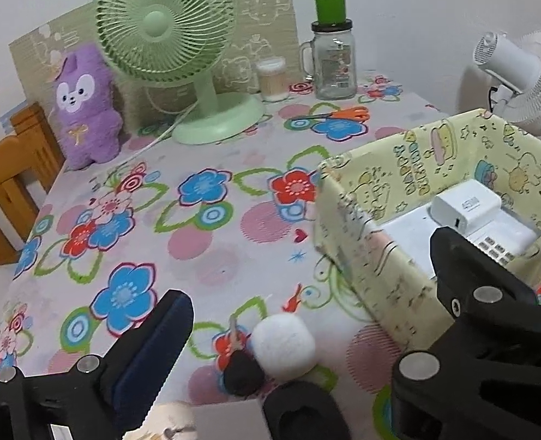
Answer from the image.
- Along the viewing direction, how far away is the surface at (83, 18)? Round it.
- Roughly 48 cm.
- Point to a yellow cartoon-print box.
- (379, 275)
- What depth does the camera see the surface at (465, 17) at? Round it.
- Approximately 62 cm.
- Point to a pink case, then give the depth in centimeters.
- I can't spot any pink case.
